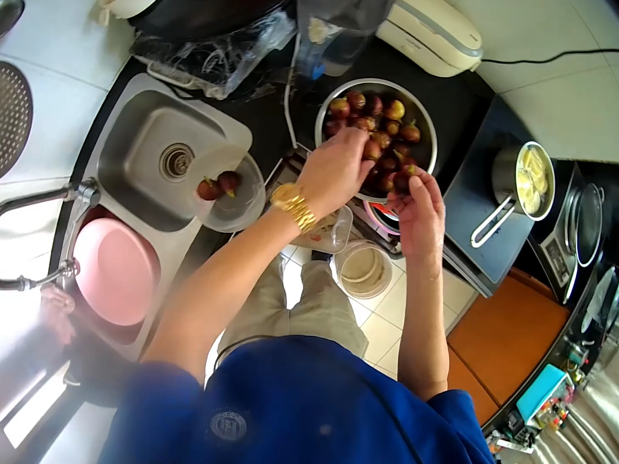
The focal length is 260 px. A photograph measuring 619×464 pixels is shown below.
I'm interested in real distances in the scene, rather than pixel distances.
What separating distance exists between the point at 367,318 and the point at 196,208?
1324 millimetres

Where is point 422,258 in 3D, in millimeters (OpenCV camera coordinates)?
(168, 37, 363)

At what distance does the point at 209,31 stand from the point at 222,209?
357 mm

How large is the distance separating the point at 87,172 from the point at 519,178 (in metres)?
1.015

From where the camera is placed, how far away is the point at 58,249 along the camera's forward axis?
1.636ft

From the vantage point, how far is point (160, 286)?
1.850ft

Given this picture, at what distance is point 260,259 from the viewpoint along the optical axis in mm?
332

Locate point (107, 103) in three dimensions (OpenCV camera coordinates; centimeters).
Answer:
(-48.7, -33.1, 44.4)

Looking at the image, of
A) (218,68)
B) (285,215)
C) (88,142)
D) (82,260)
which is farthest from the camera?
(82,260)

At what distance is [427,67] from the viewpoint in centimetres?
47.1

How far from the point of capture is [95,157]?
476 mm

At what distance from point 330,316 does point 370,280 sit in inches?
33.66

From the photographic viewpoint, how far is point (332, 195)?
0.352 meters

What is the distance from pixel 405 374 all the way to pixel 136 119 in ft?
2.736

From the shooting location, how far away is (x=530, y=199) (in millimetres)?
444

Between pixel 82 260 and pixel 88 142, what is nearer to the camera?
pixel 88 142

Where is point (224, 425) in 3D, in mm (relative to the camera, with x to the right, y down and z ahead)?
(-73, 176, 181)

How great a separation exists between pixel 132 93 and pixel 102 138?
13.7 centimetres

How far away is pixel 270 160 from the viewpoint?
520 mm

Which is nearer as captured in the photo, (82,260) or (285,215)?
(285,215)

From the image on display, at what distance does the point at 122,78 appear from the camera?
43.9 centimetres

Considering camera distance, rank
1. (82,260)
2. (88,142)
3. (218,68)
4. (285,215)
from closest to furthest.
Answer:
(285,215), (218,68), (88,142), (82,260)

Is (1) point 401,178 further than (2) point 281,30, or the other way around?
(2) point 281,30
